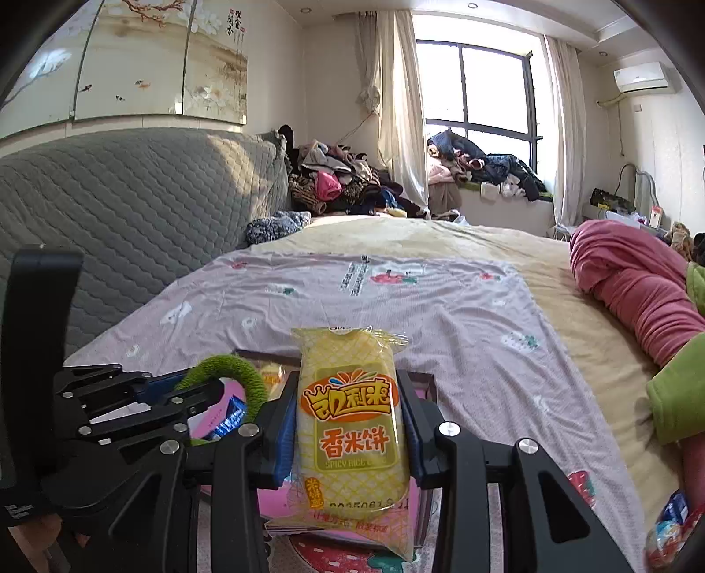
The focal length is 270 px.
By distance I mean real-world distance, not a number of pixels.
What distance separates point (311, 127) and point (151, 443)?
2.80m

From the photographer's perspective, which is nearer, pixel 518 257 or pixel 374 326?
pixel 374 326

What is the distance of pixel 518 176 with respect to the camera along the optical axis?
206.5cm

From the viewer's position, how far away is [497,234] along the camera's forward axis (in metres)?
1.19

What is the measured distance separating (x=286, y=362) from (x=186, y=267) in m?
0.70

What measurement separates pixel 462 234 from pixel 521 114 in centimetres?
272.0

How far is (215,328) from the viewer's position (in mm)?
496

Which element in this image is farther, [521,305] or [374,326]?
[521,305]

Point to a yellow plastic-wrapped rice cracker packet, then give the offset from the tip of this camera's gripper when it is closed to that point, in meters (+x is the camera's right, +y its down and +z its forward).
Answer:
[352, 423], offset (0.000, 0.003, -0.043)

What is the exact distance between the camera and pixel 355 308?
0.54 meters

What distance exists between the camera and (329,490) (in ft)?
0.23

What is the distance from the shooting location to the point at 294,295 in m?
0.60

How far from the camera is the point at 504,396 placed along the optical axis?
0.32m

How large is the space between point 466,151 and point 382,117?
0.99 meters

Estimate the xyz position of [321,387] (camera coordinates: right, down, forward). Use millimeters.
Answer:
(-10, 29, 96)

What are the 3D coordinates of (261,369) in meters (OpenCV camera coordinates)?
(-0.126, 0.087, 0.368)

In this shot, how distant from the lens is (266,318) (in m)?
0.52

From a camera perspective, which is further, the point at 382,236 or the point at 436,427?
the point at 382,236
